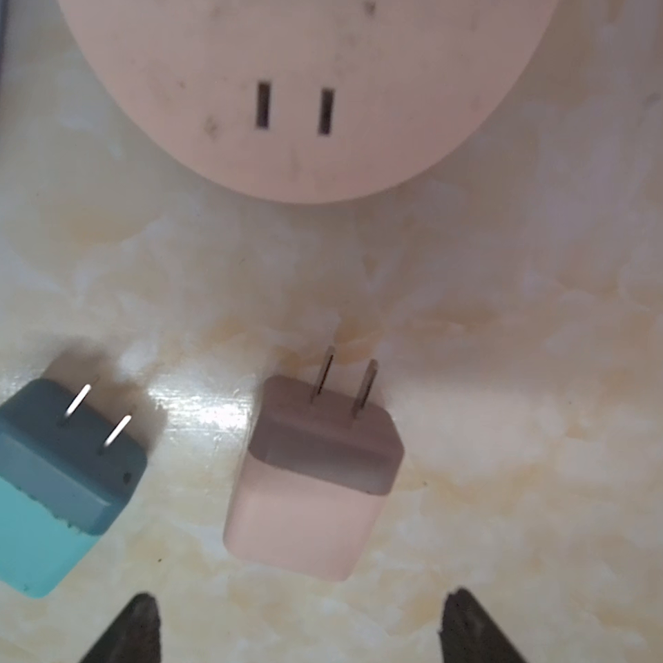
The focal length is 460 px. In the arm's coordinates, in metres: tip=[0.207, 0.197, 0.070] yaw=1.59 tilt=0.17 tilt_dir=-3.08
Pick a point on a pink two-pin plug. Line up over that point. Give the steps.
Pink two-pin plug: pixel (314, 478)
Spot straight below the gripper: (294, 513)
Offset right in the picture: about 0.005 m
Offset up in the picture: about 0.011 m
Picture right, in the arm's axes = (cos(yaw), sin(yaw)) = (cos(1.59), sin(1.59)) = (-0.019, 1.000)
Picture up, in the arm's axes = (-sin(yaw), cos(yaw)) = (-1.000, -0.019)
Move = offset right * picture right + offset up * picture up = 0.005 * (-0.019, 1.000) + 0.011 * (-1.000, -0.019) = (-0.011, 0.005) m
Target = tip + move = (0.207, 0.197) + (-0.011, 0.005) = (0.196, 0.202) m
Length of the move = sqrt((-0.011)^2 + 0.005^2) = 0.012 m
Lined up to begin with (within 0.02 m)? 0.012 < 0.02, so yes
